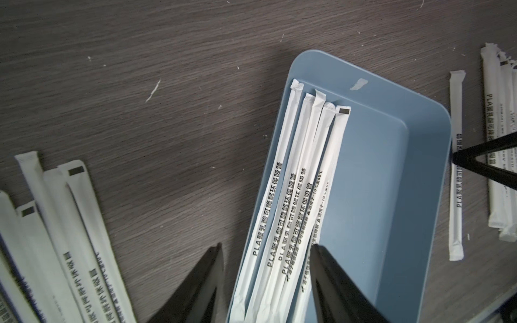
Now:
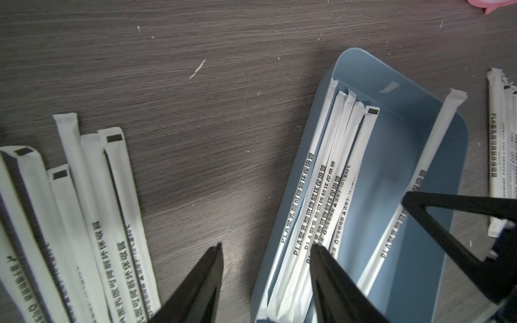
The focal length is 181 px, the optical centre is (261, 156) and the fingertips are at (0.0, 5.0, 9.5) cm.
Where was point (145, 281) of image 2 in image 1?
[120, 303]
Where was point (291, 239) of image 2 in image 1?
[264, 251]
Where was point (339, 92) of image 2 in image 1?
[306, 94]
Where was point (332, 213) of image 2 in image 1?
[306, 222]
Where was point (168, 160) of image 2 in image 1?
[132, 186]
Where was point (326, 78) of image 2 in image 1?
[287, 83]
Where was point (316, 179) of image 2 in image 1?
[286, 189]
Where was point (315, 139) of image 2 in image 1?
[282, 148]
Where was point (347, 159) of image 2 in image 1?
[319, 164]
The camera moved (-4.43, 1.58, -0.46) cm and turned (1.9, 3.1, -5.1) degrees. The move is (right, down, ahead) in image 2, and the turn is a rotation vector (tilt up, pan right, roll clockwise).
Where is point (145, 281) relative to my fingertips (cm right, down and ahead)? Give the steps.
In image 1: (120, 303)
Lens distortion: small
Corrected for the turn = (120, 303) rotated by (-1.9, -3.1, 5.1) degrees = (85, 306)
Shift in x = 85 - 145 = -60 px
Pixels from centre = 85 - 261 = -176 px
Depth = (focal length * move right - pixels from centre * move ahead) / shift = (181 * (-4.43) - (-176) * (-0.46)) / (-60) = (-801.83 - 80.96) / (-60) = -882.79 / (-60) = 14.7 cm
Right of the camera ≈ -9.4 cm
Down from the camera ≈ 9.5 cm
From the fingertips = (right, down, depth) - fingertips = (-9.4, 9.5, 14.7) - (0.0, 5.0, 9.5) = (-9.4, 4.5, 5.2) cm
Would closing now pinch that exact spot? no
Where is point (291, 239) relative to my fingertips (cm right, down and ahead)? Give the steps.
In image 1: (264, 251)
Lens distortion: small
Corrected for the turn = (264, 251) rotated by (-1.9, -3.1, 5.1) degrees = (245, 258)
Shift in x = 245 - 291 = -46 px
Pixels from centre = 245 - 261 = -16 px
Depth = (focal length * move right - pixels from centre * move ahead) / shift = (181 * (-4.43) - (-16) * (-0.46)) / (-46) = (-801.83 - 7.36) / (-46) = -809.19 / (-46) = 17.6 cm
Right of the camera ≈ 2.9 cm
Down from the camera ≈ 7.6 cm
From the fingertips = (right, down, depth) - fingertips = (2.9, 7.6, 17.6) - (0.0, 5.0, 9.5) = (2.9, 2.6, 8.1) cm
Would closing now pinch that exact spot? no
